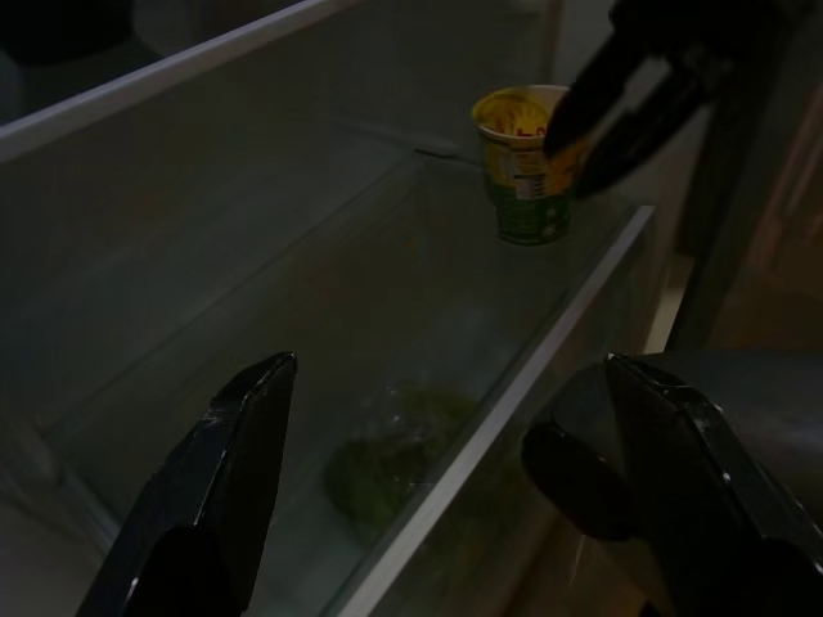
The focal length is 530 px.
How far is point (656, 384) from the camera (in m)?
0.089
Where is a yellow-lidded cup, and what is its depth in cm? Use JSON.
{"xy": [521, 169], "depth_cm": 36.8}
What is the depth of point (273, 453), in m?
0.091
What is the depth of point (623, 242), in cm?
40.6
